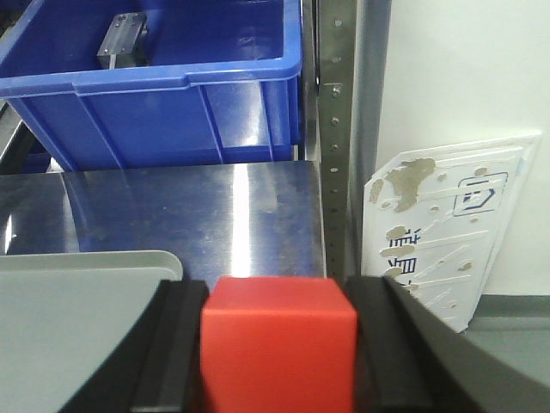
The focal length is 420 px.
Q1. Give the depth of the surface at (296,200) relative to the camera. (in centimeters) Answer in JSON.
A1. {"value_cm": 48.9}

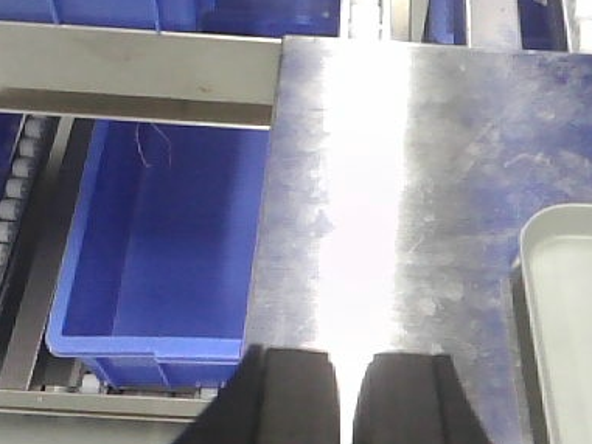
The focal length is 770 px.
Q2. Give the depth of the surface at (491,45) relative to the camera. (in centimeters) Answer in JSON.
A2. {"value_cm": 50.7}

